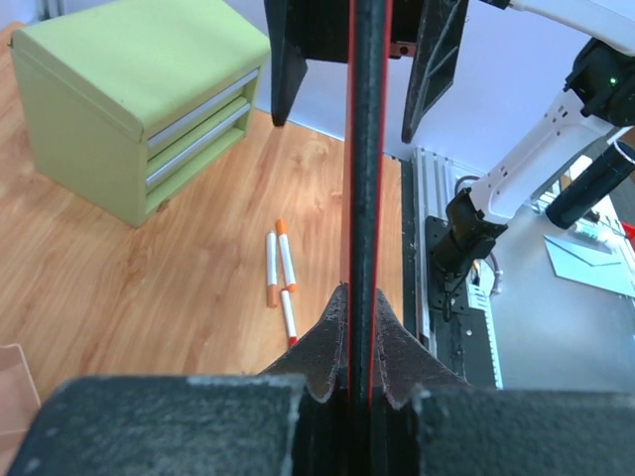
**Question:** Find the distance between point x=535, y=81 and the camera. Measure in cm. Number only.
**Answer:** 77.9

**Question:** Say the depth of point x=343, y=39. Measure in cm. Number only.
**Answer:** 28.9

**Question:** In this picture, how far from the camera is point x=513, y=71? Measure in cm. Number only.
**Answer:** 77.4

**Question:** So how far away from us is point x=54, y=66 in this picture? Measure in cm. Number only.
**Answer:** 45.6

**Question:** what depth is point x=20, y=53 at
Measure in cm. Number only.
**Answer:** 46.3

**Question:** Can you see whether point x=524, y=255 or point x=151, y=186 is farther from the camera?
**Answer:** point x=524, y=255

